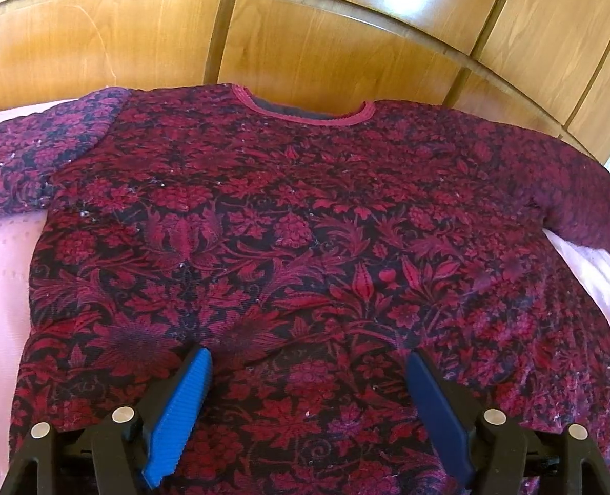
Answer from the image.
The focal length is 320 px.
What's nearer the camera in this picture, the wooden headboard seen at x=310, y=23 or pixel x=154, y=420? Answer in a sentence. Of the wooden headboard seen at x=310, y=23 and pixel x=154, y=420, the shallower in depth is pixel x=154, y=420.
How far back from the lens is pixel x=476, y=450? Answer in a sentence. The photo places pixel x=476, y=450 at a depth of 5.9 cm.
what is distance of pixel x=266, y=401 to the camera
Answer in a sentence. The depth of pixel x=266, y=401 is 10.0 cm.
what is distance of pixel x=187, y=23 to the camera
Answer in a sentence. The scene depth at pixel x=187, y=23 is 30.3 cm.
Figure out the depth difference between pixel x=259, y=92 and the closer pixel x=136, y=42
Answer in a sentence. The difference in camera distance, pixel x=259, y=92 minus pixel x=136, y=42, is 10.4 cm.
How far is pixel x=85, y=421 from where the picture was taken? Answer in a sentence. The photo places pixel x=85, y=421 at a depth of 7.1 cm.
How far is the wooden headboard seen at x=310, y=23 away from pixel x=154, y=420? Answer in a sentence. The distance from the wooden headboard seen at x=310, y=23 to pixel x=154, y=420 is 44.3 cm.
